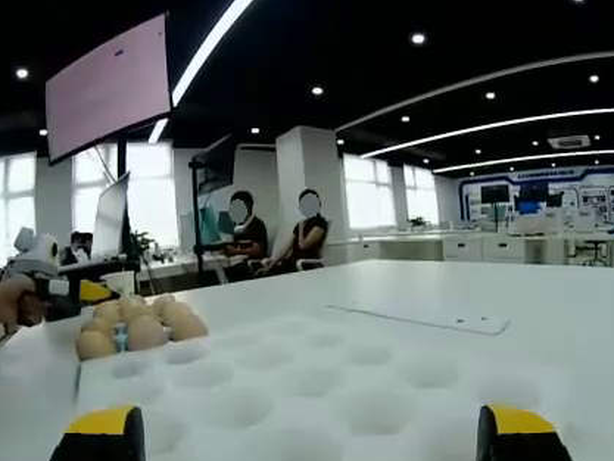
Input: Depth reading at the spot at x=549, y=145?
Output: 4.89 metres.
Input: Tell which is farther away: the spot at x=284, y=11 or the spot at x=460, y=164.
Output: The spot at x=460, y=164.
Input: Between the spot at x=65, y=201 and the spot at x=460, y=164, what's the distance?
Output: 7.42 metres.
Input: What is the depth value of the spot at x=142, y=189?
Output: 4.41 metres.
Input: What's the camera's distance to the spot at x=270, y=198?
Output: 5.47 metres.
Input: Depth to the spot at x=65, y=201, please.
Output: 3.79 metres.
Input: Distance, the spot at x=477, y=336 to the spot at x=142, y=189?
Output: 5.04 metres.
